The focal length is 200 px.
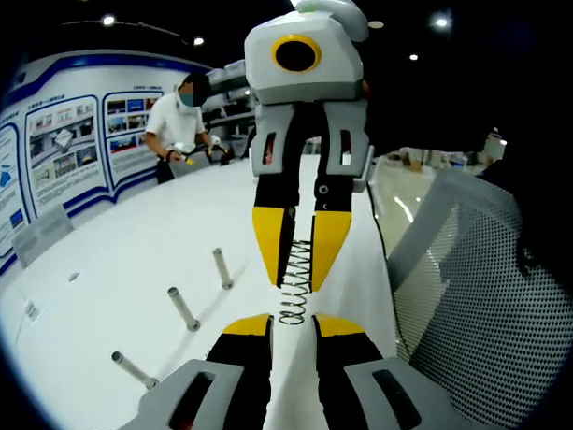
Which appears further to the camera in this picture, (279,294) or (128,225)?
(128,225)

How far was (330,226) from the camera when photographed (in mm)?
105

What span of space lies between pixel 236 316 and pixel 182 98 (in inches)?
57.08

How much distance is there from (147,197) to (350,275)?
964 millimetres

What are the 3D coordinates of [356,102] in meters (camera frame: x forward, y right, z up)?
(0.116, 0.048, 0.079)

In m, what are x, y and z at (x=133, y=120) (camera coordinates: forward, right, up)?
(1.582, -1.768, 1.118)

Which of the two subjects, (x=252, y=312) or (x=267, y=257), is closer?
(x=267, y=257)

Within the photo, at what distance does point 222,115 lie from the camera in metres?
2.063

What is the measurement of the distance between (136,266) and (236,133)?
10.092 ft

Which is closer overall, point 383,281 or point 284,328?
point 284,328

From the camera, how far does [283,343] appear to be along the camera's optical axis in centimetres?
16.6

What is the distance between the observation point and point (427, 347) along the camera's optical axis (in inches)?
5.20

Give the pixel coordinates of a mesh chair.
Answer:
(488,301)

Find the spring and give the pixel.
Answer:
(297, 272)

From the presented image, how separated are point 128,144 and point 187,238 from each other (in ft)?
7.141

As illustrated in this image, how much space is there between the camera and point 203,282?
255 mm

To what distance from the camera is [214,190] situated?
0.749m

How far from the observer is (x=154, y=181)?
6.837 ft

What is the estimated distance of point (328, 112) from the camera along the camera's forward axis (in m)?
0.121
